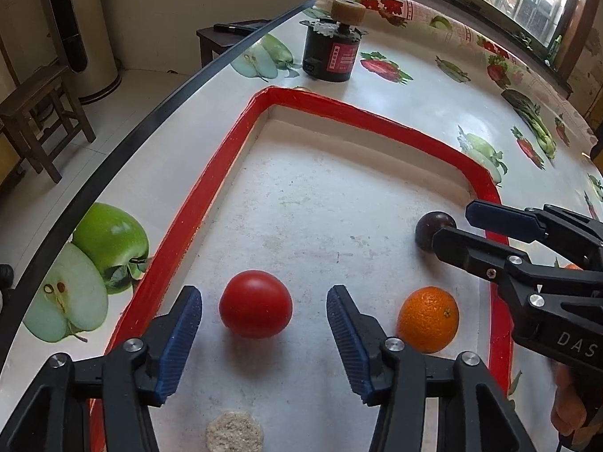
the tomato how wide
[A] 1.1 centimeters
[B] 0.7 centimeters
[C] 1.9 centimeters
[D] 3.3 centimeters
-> D
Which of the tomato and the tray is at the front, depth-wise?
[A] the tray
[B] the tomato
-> B
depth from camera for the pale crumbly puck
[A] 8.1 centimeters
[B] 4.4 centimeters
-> A
